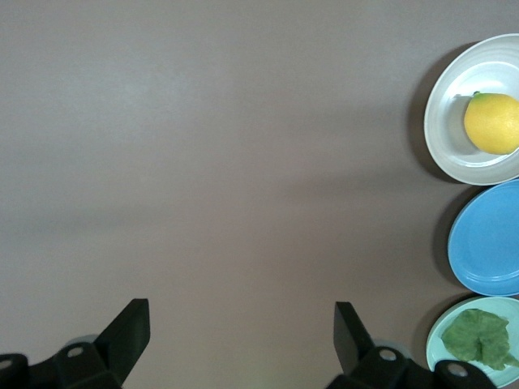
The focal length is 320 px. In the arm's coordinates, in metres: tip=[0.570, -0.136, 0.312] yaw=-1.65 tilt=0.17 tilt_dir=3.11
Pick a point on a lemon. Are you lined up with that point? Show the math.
Lemon: at (491, 121)
Going straight down, the gripper lands at: (252, 185)
Gap right in the image ≈ 0.303 m
Gap up in the image ≈ 0.087 m
Image right, in the arm's axes = (cos(yaw), sin(yaw)) = (cos(-1.65), sin(-1.65)) = (-0.079, -0.997)
Image up, in the arm's axes = (-sin(yaw), cos(yaw)) = (0.997, -0.079)
Move = gap right × image right + gap up × image up = 0.303 × (-0.079, -0.997) + 0.087 × (0.997, -0.079) = (0.063, -0.309) m
Target = tip + move = (0.570, -0.136) + (0.063, -0.309) = (0.633, -0.445) m
Length of the move = √(0.063² + (-0.309)²) = 0.315 m
Lined up (within 0.02 m)? 0.315 ≥ 0.02, so no
